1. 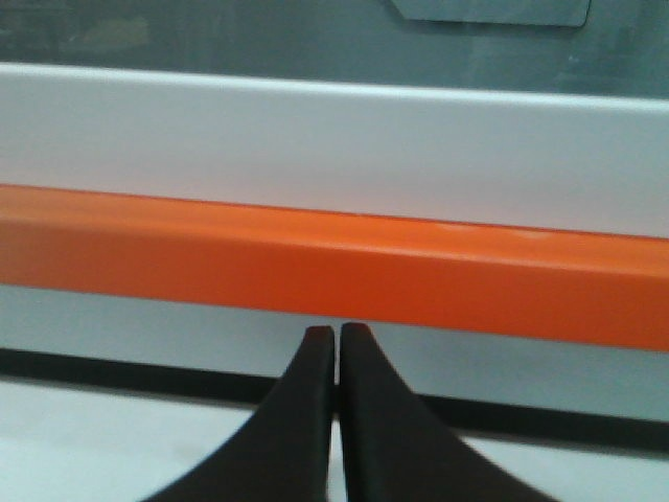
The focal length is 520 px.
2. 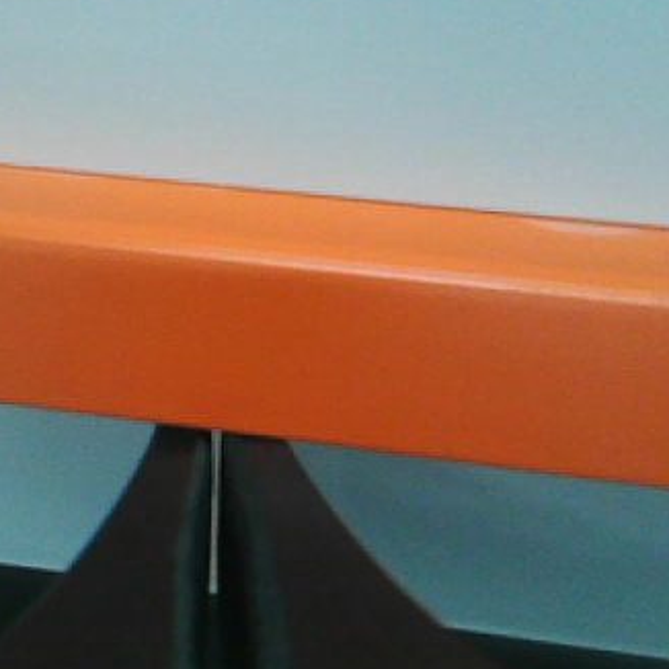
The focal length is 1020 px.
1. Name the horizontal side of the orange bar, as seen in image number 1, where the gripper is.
left
